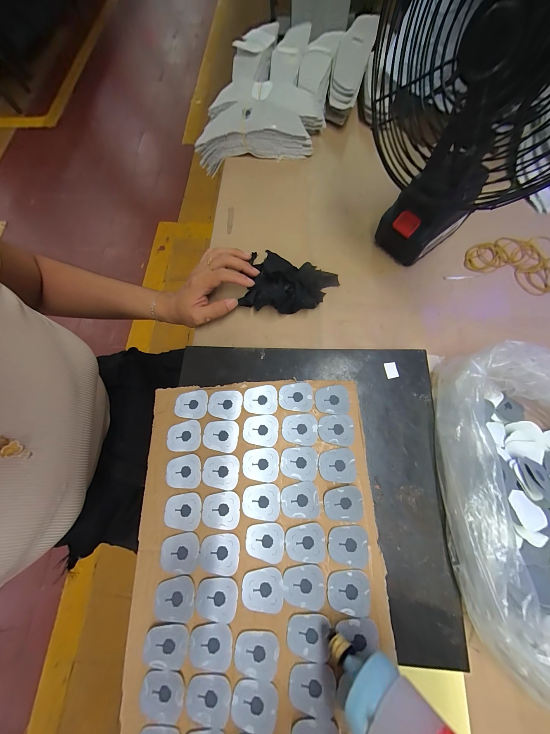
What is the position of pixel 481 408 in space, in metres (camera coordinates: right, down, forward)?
(0.205, 0.041, 0.231)

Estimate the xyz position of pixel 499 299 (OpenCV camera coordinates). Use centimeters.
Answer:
(31.4, -9.4, 32.4)

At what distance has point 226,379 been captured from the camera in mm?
289

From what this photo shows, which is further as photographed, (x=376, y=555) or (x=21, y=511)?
(x=376, y=555)

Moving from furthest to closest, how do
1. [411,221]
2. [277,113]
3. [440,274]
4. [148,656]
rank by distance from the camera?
[277,113] > [440,274] > [411,221] > [148,656]

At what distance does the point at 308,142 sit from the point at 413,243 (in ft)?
0.890

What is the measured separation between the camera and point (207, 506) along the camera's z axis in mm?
242

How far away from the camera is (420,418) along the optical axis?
0.867ft

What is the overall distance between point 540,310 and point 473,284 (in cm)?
8.7

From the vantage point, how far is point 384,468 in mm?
252

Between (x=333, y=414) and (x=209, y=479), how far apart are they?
5.95 inches

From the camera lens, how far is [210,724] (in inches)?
7.75

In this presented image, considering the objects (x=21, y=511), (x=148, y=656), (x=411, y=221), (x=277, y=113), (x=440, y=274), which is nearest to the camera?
(x=21, y=511)

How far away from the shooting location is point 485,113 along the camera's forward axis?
0.181 m

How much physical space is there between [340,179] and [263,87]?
21.0 centimetres

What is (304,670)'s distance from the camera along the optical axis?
20.2cm

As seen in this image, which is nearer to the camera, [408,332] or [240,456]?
[240,456]

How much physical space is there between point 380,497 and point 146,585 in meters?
0.251

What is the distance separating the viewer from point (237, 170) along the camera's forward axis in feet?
1.415

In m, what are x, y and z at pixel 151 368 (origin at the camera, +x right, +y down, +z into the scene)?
(-0.226, 0.003, 0.426)

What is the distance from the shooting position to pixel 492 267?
34.2 cm

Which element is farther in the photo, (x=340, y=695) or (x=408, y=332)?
(x=408, y=332)

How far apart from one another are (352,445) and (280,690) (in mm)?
216
